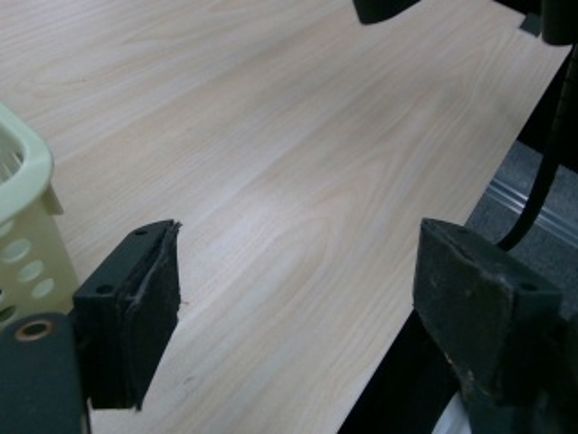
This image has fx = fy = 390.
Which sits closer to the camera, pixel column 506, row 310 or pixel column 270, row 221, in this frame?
Pixel column 506, row 310
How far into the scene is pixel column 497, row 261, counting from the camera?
77 millimetres
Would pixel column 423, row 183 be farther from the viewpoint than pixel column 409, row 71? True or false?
False
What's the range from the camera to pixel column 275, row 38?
322 millimetres
